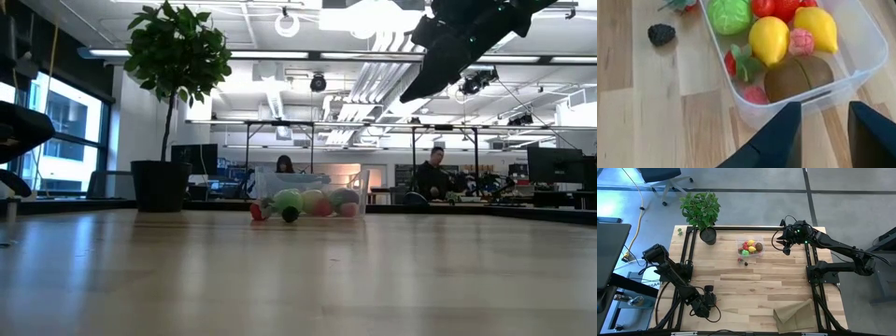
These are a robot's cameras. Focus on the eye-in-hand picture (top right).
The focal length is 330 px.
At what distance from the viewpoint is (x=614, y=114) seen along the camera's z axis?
33.0 centimetres

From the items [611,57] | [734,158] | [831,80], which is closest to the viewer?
[734,158]

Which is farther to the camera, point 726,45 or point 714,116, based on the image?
point 726,45

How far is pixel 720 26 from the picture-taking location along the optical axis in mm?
341

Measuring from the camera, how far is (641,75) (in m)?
0.347

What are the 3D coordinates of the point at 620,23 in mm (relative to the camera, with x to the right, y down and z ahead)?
(-135, -67, 377)

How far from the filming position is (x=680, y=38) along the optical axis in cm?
36.7

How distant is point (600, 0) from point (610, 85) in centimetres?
11.2

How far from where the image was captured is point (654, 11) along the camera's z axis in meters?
0.384

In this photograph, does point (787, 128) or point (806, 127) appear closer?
point (787, 128)

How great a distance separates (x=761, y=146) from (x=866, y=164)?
29mm

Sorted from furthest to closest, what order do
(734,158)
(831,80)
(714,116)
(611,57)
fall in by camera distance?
(611,57), (714,116), (831,80), (734,158)

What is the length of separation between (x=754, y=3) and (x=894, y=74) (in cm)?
17.2

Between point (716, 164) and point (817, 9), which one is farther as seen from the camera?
point (817, 9)

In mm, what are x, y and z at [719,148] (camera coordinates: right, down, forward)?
(-23, 58, 312)

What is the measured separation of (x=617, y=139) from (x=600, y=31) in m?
0.125

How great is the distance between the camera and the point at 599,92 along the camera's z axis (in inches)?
13.40

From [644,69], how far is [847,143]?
8.48 inches

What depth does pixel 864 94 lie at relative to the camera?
33.3cm

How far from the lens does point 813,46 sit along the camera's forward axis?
1.071 feet

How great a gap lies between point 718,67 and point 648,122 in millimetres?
85

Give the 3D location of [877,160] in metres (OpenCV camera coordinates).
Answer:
(0.031, 0.018, 0.074)

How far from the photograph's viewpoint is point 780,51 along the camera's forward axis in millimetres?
315
